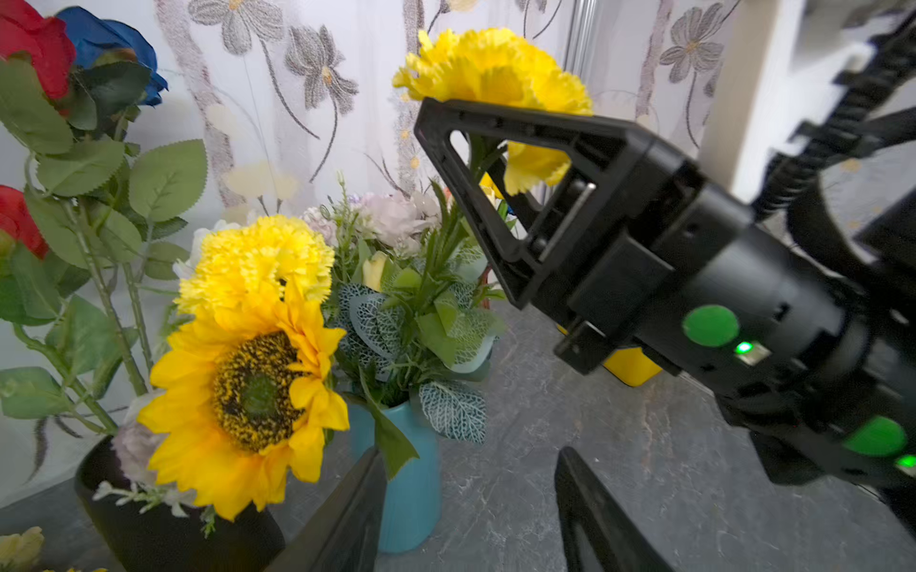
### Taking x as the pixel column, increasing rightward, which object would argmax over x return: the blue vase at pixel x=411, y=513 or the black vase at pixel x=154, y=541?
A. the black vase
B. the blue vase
B

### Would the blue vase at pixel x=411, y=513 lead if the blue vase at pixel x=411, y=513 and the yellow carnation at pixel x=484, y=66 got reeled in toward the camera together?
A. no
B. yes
A

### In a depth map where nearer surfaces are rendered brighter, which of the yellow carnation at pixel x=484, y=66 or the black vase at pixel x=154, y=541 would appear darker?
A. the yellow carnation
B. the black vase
B

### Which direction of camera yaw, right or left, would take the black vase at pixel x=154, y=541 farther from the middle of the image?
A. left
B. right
B

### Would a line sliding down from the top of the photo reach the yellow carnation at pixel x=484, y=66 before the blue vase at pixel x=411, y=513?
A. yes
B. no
A

